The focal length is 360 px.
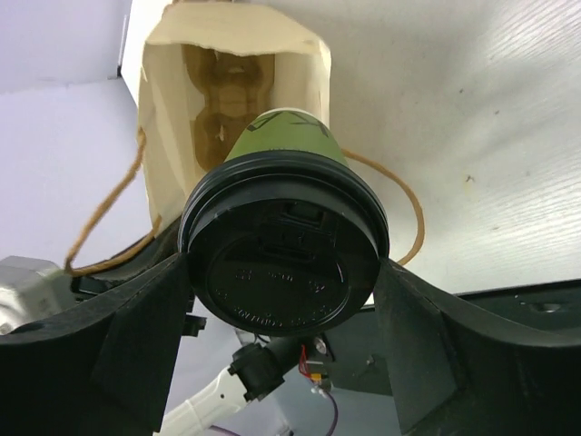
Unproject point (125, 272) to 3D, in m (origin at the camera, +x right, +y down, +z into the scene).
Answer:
(-0.113, 0.039, 0.246)

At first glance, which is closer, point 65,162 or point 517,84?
point 517,84

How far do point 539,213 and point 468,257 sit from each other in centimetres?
8.1

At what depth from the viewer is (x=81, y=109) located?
2.957ft

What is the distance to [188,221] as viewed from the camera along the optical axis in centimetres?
13.6

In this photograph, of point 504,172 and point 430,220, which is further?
point 430,220

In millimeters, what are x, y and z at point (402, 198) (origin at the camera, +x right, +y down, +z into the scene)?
(122, -20, 383)

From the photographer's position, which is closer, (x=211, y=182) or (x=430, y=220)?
(x=211, y=182)

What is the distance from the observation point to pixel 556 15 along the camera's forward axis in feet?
0.770

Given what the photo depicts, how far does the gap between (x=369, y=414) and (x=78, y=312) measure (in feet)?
2.044

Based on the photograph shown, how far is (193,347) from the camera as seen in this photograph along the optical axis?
864mm

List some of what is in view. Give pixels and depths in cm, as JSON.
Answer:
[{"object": "lidded cup", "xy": [283, 254], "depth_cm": 13.8}]

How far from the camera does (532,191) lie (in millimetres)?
283

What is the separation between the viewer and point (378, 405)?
563 millimetres

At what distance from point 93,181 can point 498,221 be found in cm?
86.8

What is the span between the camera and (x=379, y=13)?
327mm

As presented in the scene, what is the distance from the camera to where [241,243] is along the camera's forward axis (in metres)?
0.134

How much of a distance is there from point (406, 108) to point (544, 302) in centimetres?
21.3
